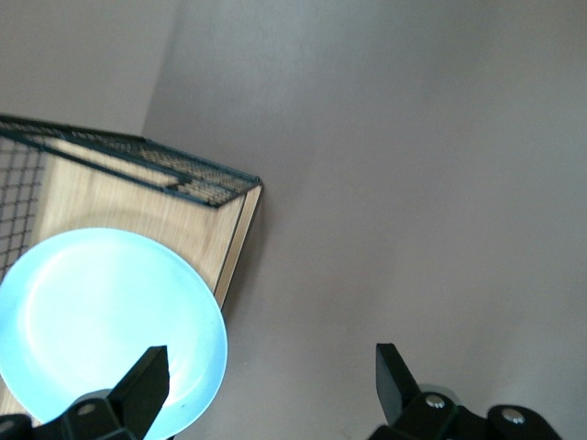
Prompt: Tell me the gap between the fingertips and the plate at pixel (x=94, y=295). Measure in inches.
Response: I estimate 7.7 in.

